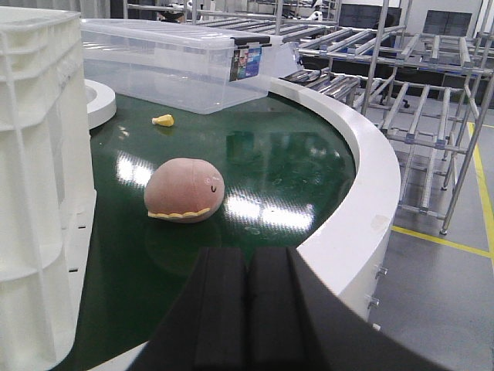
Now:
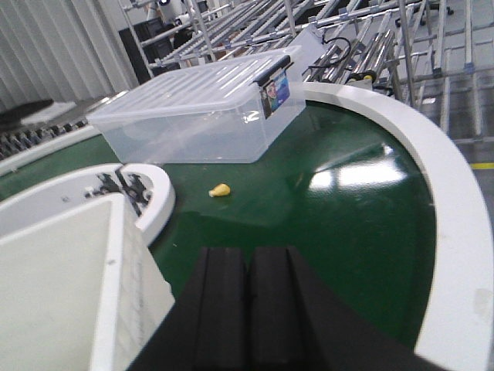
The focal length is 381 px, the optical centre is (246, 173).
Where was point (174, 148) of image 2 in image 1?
[129, 77]
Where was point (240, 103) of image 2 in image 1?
[213, 48]
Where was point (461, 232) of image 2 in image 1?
[374, 184]
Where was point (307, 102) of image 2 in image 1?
[269, 93]
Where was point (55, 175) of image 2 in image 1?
out of view
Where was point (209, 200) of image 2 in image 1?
[149, 125]
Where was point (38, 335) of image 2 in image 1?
out of view
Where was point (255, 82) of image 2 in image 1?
[233, 39]
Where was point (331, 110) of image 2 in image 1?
[289, 105]
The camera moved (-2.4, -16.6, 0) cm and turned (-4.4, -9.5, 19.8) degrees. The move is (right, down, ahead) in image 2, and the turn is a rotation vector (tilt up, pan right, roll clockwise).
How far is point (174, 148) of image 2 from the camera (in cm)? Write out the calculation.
In image 1: (129, 77)
Lens distortion: small
Corrected for the turn = (129, 77) rotated by (4.4, 9.5, -19.8) degrees = (163, 85)
Parallax in y = 85 - 148 = -63 px
Pixels from centre = 85 - 173 = -88 px
Depth = (focal length * move down - pixels from centre * move ahead) / parallax = (381 * (-16.6) - (-88) * 0) / (-63) = (-6324.6 - 0) / (-63) = -6324.6 / (-63) = 100.4 cm
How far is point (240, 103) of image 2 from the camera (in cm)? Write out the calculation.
In image 1: (213, 48)
Lens distortion: small
Corrected for the turn = (213, 48) rotated by (4.4, 9.5, -19.8) degrees = (229, 25)
Parallax in y = 25 - 103 = -78 px
Pixels from centre = 25 - 173 = -148 px
Depth = (focal length * move down - pixels from centre * move ahead) / parallax = (381 * (-16.6) - (-148) * 0) / (-78) = (-6324.6 - 0) / (-78) = -6324.6 / (-78) = 81.1 cm
